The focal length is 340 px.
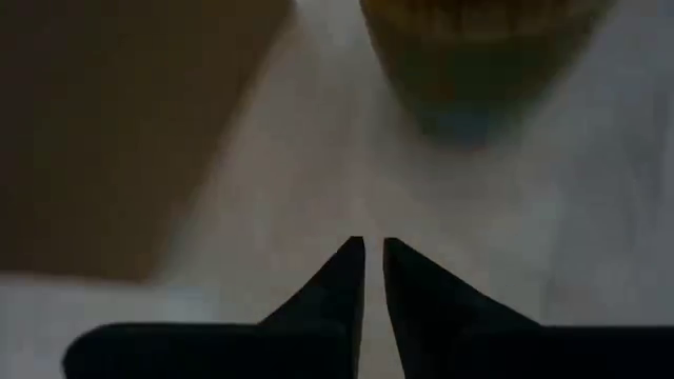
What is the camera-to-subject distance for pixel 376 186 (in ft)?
0.689

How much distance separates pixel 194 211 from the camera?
0.240 meters

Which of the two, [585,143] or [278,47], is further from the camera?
[278,47]

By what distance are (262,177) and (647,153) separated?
8.69 inches

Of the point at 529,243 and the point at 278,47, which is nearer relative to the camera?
the point at 529,243

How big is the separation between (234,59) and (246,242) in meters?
0.128

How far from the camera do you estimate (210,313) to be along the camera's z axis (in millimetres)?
212

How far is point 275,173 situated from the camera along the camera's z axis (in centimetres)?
23.2

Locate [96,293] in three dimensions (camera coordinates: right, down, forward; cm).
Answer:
(-17.6, 7.3, 24.4)

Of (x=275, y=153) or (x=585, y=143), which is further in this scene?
(x=275, y=153)

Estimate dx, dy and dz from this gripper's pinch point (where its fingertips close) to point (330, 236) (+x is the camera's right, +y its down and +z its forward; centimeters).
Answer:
(-1.6, 0.7, 9.8)

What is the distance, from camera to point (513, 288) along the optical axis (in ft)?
0.568

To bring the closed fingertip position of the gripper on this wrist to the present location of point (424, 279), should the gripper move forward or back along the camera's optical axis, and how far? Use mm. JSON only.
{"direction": "back", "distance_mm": 35}

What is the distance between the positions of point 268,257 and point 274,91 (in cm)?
12.3

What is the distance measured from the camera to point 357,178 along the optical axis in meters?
0.215

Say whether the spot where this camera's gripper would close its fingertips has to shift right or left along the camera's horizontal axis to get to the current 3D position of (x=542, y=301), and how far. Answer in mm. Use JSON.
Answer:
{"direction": "right", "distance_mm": 91}

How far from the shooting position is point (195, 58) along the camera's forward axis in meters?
0.207

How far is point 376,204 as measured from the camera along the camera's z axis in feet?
0.678

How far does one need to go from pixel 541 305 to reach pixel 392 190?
0.321ft

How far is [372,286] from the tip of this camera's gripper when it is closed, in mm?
90

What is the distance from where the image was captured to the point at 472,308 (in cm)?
6.2

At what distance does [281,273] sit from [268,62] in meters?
0.162

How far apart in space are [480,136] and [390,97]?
6.3 centimetres

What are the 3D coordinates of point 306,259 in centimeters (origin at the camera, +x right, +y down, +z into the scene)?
(-2.0, 4.0, 20.7)

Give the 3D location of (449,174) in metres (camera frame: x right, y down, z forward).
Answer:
(0.064, -0.011, 0.200)
